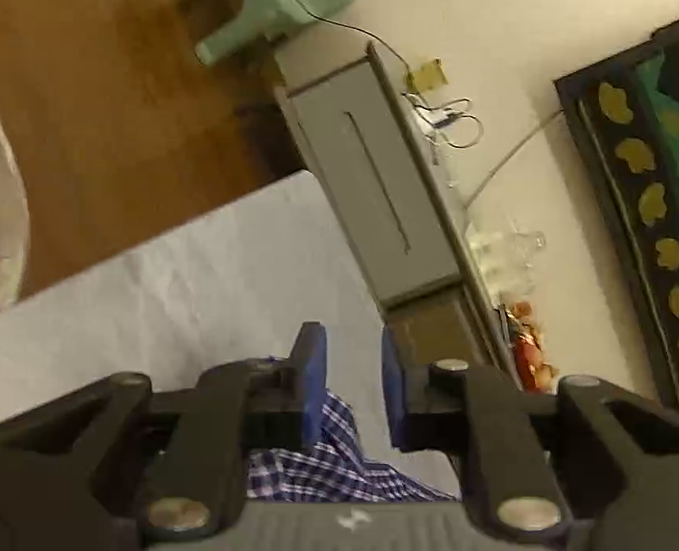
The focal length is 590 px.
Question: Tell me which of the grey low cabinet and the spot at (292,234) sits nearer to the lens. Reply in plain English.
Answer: Looking at the grey low cabinet and the spot at (292,234), the camera sits closer to the spot at (292,234).

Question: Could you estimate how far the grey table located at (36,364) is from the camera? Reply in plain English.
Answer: Measured from the camera, the grey table located at (36,364) is 0.7 ft away.

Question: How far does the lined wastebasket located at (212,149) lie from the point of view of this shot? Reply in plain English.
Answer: I can't tell, because I don't see any lined wastebasket.

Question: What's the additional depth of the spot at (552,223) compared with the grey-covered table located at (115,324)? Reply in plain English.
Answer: The spot at (552,223) is farther from the camera than the grey-covered table located at (115,324) by 4.7 ft.

